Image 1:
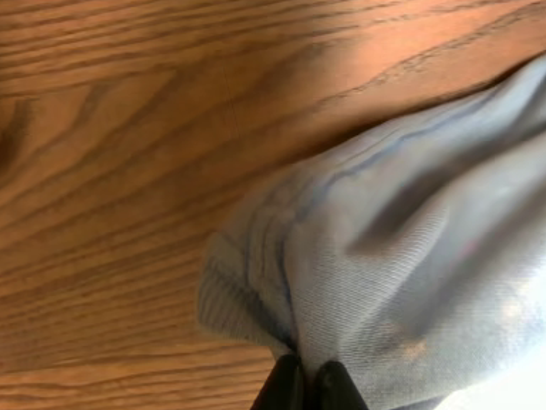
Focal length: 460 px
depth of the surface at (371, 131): 178 mm.
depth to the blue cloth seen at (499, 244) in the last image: 180 mm.
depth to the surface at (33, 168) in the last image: 196 mm.
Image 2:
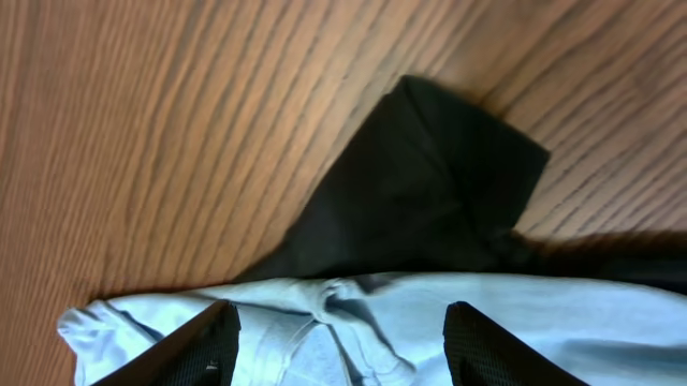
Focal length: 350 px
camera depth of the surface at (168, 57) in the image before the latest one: 177 mm.
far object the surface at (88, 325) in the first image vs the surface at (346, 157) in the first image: The surface at (88, 325) in the first image.
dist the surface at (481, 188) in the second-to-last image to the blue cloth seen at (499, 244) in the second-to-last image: 24 mm.
